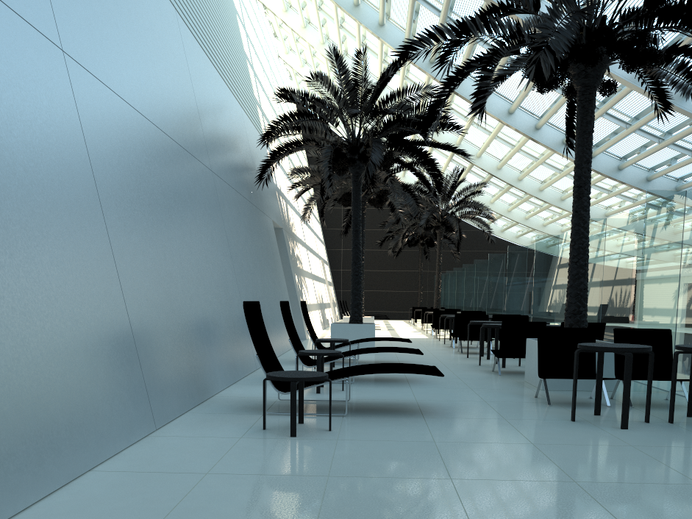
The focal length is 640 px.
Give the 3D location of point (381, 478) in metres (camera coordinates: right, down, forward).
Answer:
(0.23, 1.44, 4.07)

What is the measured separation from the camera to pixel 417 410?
675 cm

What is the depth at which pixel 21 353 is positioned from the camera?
3797 mm

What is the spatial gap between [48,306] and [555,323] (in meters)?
11.8

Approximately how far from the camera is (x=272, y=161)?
14.7m

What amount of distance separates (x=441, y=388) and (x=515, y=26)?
4.68 metres

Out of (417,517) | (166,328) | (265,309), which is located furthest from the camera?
(265,309)

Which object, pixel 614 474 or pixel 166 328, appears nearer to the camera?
pixel 614 474

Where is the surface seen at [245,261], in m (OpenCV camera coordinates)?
(-1.83, 0.05, 11.82)

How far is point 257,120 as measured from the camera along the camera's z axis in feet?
61.8

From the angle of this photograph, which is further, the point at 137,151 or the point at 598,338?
the point at 598,338

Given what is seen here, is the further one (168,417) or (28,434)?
(168,417)

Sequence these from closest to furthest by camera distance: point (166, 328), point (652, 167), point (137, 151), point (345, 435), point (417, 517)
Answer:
1. point (417, 517)
2. point (345, 435)
3. point (166, 328)
4. point (137, 151)
5. point (652, 167)

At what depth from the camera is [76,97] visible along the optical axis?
19.0ft

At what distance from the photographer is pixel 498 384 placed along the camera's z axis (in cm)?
909

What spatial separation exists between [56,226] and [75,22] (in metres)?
2.43

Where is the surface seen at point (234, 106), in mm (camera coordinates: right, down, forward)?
(-2443, -3263, 14890)

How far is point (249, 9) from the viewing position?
2379cm

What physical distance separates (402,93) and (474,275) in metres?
9.31

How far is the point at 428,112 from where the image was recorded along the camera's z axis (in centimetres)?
1030

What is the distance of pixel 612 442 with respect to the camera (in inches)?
208

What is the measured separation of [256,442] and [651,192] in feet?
20.7

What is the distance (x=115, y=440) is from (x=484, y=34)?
7.40m
